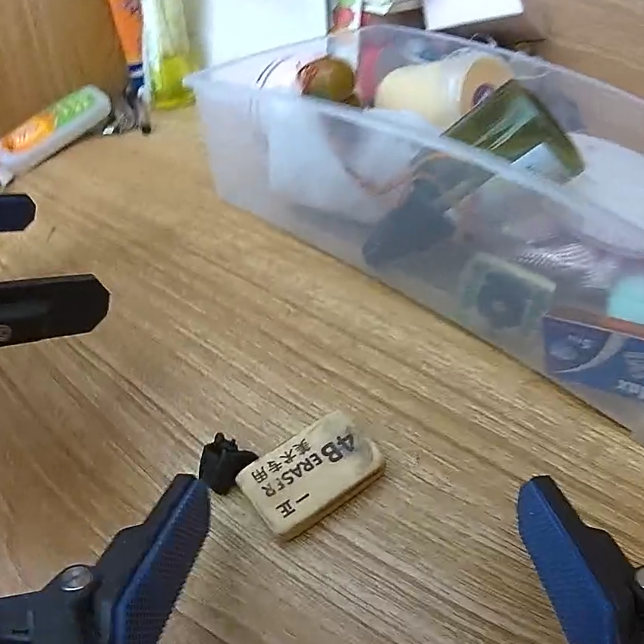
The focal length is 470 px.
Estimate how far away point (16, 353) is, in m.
0.172
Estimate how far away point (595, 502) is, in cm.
13.7
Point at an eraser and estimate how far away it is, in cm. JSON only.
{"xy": [303, 479], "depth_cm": 13.1}
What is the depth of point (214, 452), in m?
0.138
